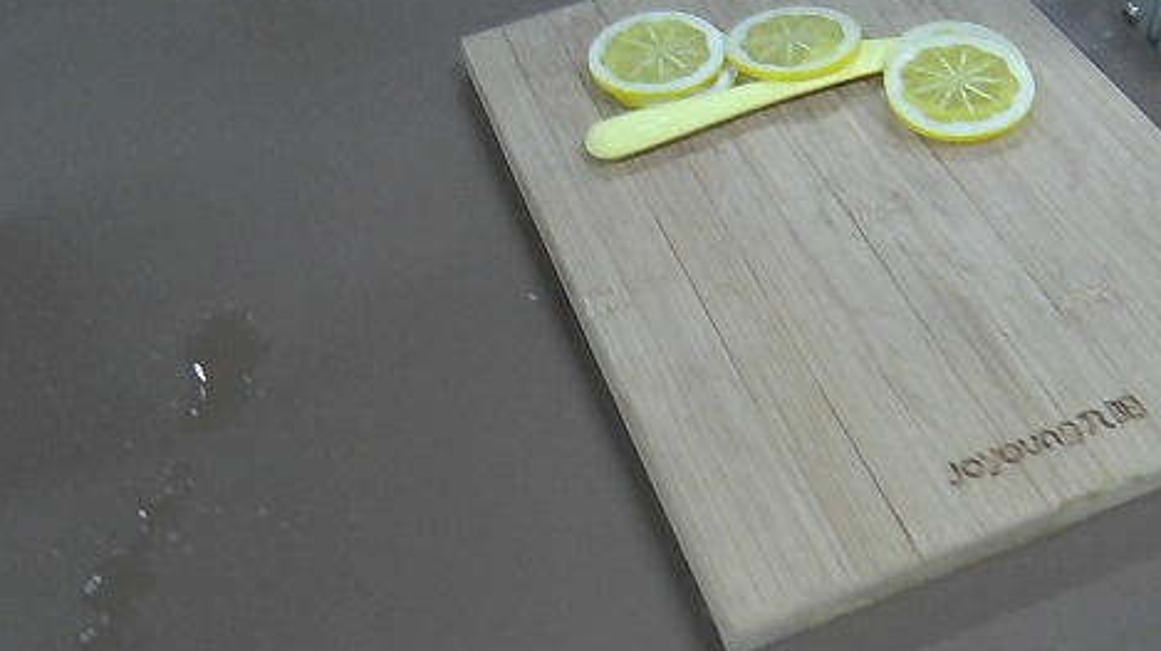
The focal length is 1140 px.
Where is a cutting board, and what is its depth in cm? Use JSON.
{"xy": [889, 335], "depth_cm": 40.1}
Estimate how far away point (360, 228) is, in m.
0.480
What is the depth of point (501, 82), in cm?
50.0
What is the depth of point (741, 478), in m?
0.372
